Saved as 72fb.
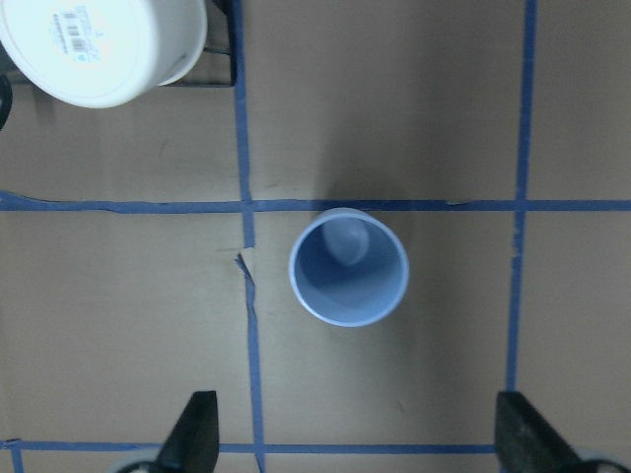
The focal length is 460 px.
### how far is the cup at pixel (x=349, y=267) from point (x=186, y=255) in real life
Approx. 5 inches.

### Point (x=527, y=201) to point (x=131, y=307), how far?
Approx. 14 inches.

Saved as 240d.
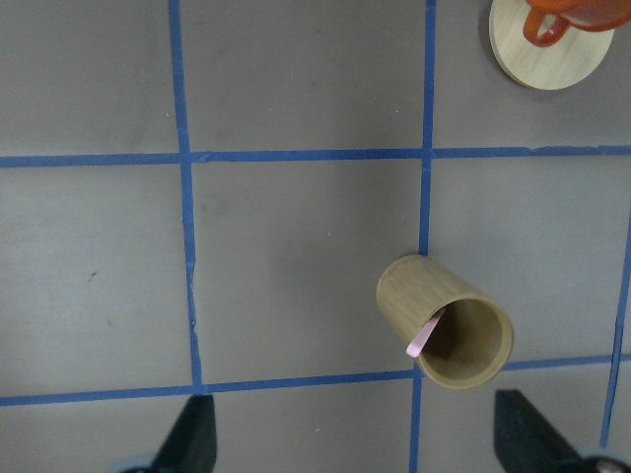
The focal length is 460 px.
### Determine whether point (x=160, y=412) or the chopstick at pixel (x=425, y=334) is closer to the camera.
The chopstick at pixel (x=425, y=334).

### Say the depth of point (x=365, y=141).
Approx. 18 inches.

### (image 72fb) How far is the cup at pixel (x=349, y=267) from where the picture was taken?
Approx. 15 inches.

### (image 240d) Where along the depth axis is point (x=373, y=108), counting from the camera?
Approx. 17 inches.

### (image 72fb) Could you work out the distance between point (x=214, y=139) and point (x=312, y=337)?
Approx. 7 inches.

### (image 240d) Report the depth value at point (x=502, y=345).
Approx. 15 inches.

